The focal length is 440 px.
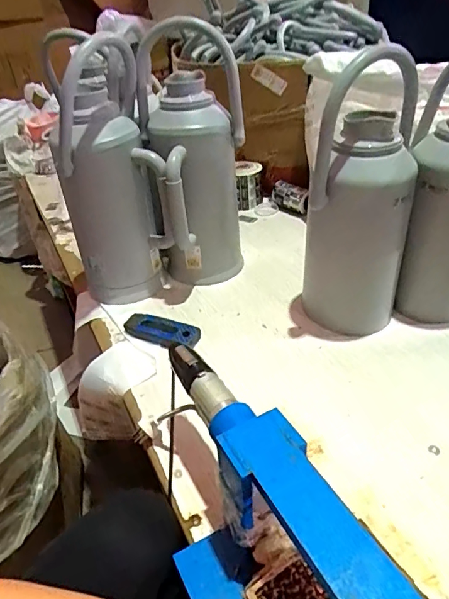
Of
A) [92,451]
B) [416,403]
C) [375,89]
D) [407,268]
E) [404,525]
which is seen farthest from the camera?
[92,451]

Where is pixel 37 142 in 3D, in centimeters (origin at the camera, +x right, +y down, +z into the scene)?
(-66.7, -55.9, 158.4)

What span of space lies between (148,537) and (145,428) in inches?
5.93

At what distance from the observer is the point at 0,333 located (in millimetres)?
984

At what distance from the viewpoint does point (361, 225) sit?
65.9 cm

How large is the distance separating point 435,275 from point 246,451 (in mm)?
495

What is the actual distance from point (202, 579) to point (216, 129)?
0.66 m

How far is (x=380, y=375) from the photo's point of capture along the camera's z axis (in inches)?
27.64

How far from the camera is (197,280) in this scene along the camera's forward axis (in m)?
0.93

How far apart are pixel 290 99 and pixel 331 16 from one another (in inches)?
13.49

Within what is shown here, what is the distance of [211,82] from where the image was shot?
0.86 m

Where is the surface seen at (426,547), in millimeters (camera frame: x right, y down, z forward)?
(224, 276, 495)

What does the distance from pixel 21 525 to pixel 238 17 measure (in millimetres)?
1223

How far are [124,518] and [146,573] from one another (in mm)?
62

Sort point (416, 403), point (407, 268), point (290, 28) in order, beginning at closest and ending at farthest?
point (416, 403), point (407, 268), point (290, 28)

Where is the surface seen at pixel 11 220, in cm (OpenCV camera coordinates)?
(-107.9, -40.0, 225.3)

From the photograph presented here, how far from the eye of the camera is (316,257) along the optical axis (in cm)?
73.6

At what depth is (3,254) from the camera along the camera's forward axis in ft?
7.92

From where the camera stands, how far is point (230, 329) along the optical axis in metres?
0.82

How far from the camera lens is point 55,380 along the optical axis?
5.391 ft

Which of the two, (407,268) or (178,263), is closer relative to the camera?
(407,268)

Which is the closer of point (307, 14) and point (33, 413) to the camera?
point (33, 413)

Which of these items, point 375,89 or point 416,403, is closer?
point 416,403
